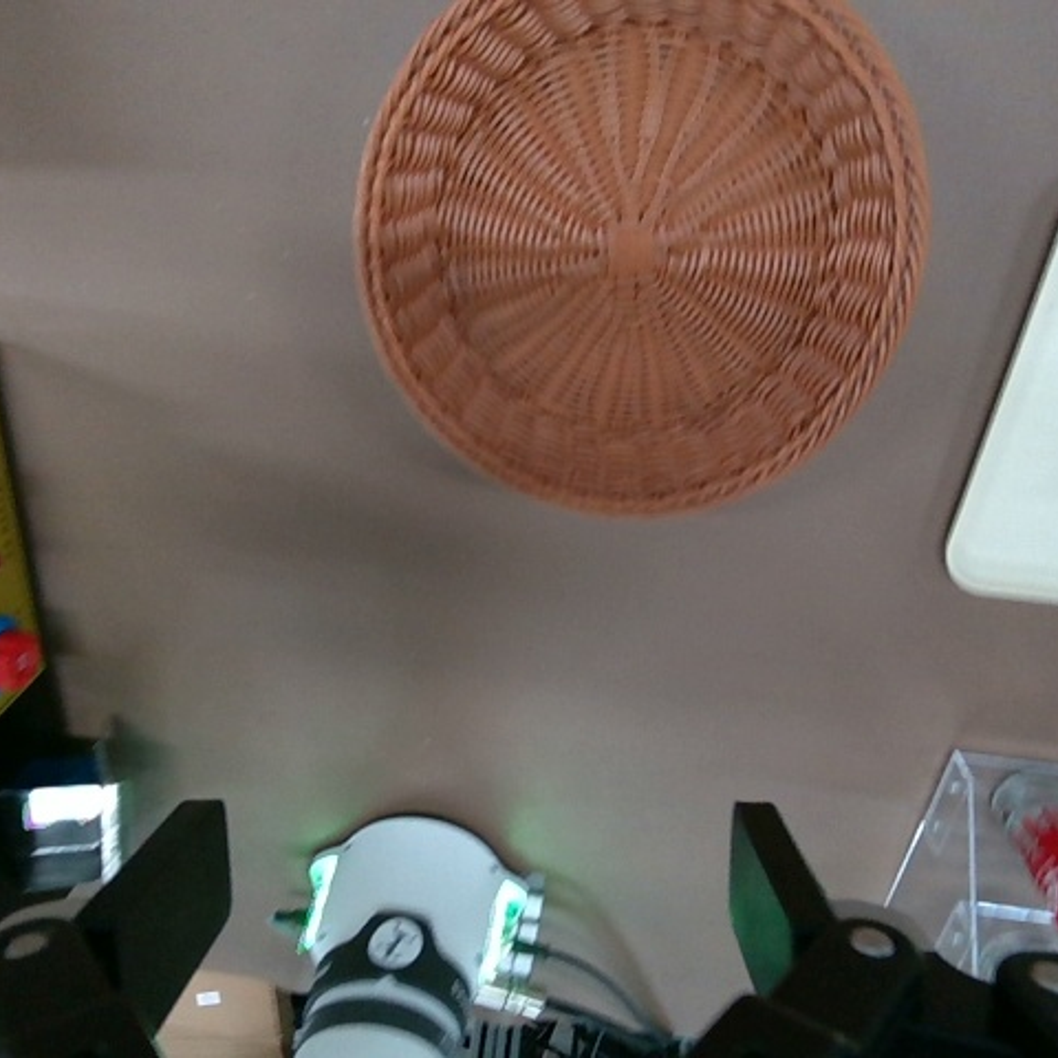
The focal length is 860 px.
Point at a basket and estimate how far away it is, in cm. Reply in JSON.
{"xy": [644, 210], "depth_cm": 47.2}
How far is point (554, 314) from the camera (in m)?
0.503
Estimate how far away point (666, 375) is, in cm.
51.6
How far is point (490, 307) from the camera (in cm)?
50.4
